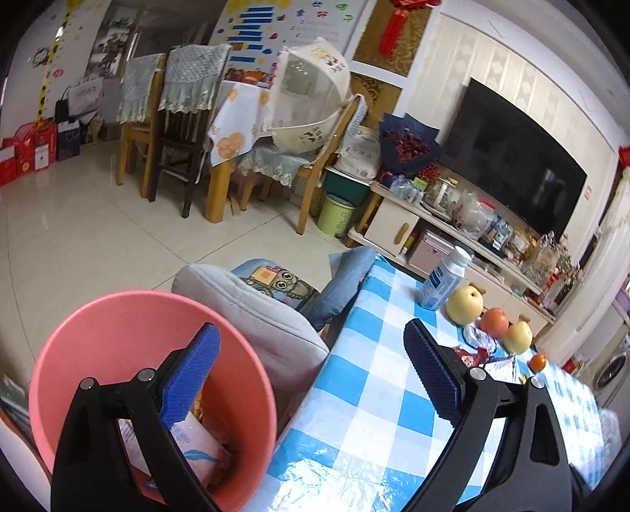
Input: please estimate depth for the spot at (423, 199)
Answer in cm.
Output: About 137.5 centimeters from the camera.
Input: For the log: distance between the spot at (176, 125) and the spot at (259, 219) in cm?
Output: It comes to 78.7 centimeters.
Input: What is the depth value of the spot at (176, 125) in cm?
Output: 101.5 centimeters or so.
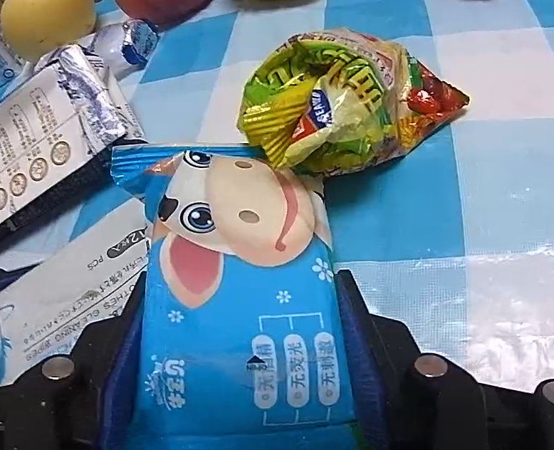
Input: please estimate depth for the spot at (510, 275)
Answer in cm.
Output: About 12.2 centimeters from the camera.
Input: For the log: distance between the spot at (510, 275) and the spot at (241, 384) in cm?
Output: It comes to 8.7 centimeters.
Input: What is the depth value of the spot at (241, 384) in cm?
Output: 9.4 centimeters or so.
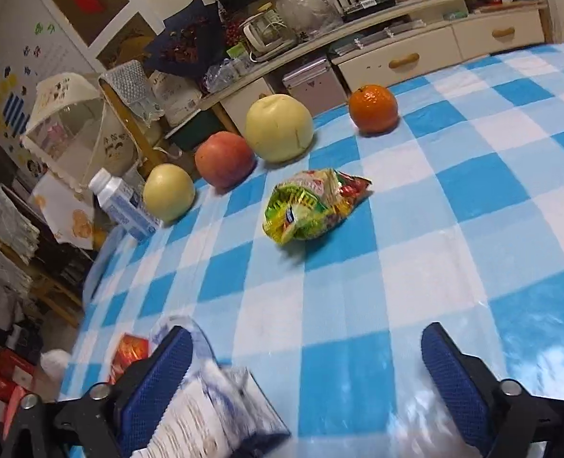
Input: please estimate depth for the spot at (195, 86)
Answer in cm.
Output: About 137.1 centimeters from the camera.
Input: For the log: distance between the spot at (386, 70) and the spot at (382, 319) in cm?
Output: It comes to 124.9 centimeters.
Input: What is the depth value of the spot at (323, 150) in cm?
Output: 31.6 centimeters or so.
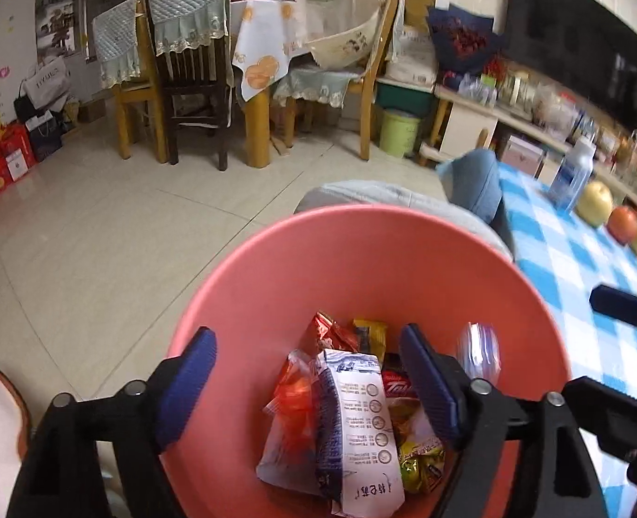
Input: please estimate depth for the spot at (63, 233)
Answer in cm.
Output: About 87.9 centimeters from the camera.
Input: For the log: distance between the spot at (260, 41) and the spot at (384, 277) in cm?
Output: It comes to 107.7 centimeters.
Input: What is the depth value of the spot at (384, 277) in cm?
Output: 21.9 centimeters or so.
